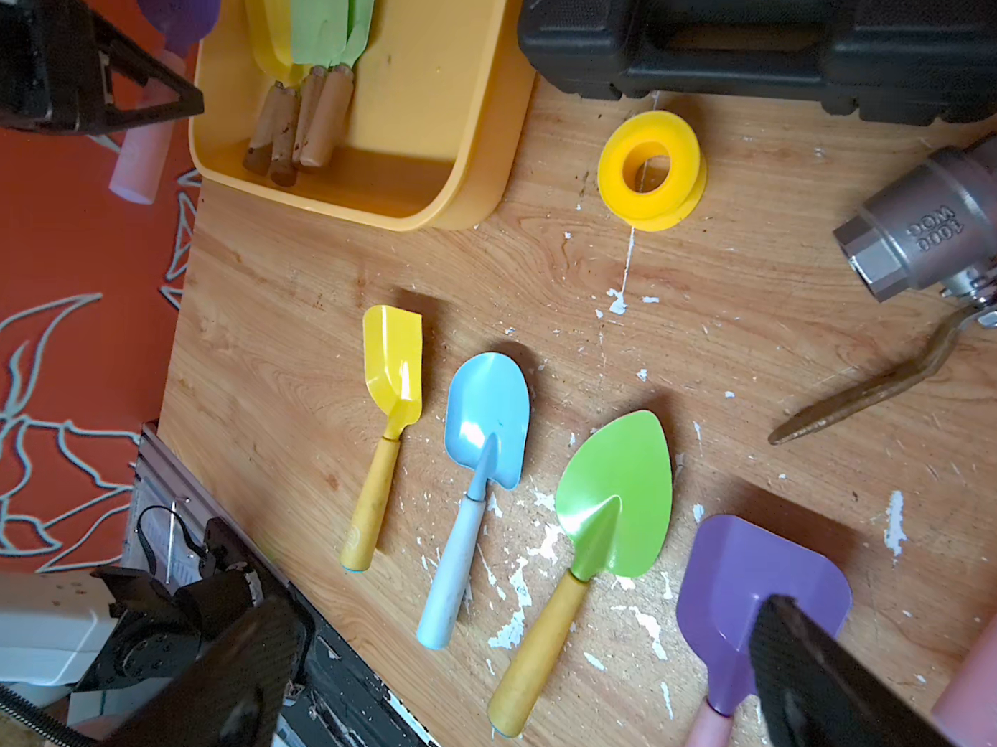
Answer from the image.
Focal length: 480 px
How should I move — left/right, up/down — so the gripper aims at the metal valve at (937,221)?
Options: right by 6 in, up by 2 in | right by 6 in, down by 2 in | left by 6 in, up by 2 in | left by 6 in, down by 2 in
right by 6 in, up by 2 in
